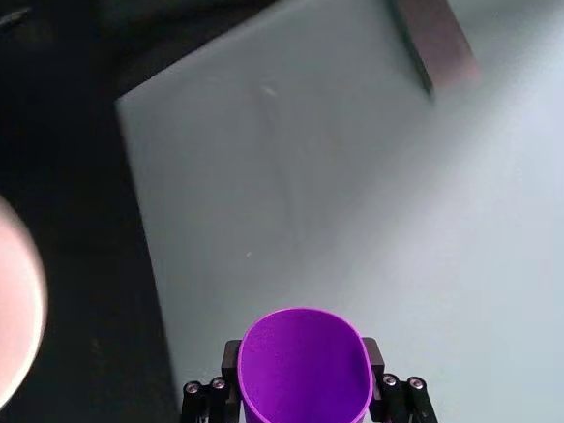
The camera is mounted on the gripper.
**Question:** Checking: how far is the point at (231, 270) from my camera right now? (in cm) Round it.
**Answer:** ~76 centimeters

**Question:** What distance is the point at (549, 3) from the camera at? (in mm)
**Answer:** ~694 millimeters

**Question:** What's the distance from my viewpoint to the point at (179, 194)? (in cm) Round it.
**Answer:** ~81 centimeters

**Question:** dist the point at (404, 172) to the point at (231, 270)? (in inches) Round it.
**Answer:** ~15 inches

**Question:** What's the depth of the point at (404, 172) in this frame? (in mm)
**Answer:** ~712 millimeters

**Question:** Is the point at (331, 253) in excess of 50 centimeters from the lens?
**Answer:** yes

